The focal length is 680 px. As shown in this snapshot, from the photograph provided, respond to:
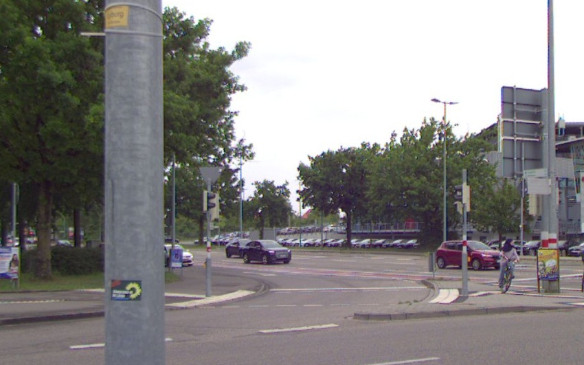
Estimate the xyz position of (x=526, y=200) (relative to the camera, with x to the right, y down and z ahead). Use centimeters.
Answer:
(771, 56, 2182)

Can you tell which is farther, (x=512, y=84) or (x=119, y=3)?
(x=512, y=84)

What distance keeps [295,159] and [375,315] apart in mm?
61144

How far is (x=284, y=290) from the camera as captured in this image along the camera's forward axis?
20.7 meters

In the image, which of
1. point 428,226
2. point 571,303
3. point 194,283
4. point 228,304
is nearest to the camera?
point 571,303

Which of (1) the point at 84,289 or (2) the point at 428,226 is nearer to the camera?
(1) the point at 84,289

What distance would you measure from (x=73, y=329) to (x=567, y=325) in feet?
26.2

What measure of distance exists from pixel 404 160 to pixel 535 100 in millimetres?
42829

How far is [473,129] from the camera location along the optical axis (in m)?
66.6

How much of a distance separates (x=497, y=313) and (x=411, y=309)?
1.57 metres

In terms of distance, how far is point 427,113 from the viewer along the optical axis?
218ft

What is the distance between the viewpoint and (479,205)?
56.9 meters

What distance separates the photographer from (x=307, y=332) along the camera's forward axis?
10.4 meters

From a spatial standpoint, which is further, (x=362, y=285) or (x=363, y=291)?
(x=362, y=285)

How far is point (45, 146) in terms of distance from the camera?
27.0m

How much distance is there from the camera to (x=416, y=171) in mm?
63316

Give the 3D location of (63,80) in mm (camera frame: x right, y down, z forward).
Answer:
(-7230, -3086, 22168)

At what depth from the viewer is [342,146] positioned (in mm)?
73186

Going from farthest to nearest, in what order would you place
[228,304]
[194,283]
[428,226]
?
[428,226]
[194,283]
[228,304]

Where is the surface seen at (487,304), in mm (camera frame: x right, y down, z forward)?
(3978, 2368, 13445)

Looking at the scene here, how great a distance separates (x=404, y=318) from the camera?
11.7 metres

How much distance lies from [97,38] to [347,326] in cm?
944

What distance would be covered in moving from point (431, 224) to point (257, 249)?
25.3 meters
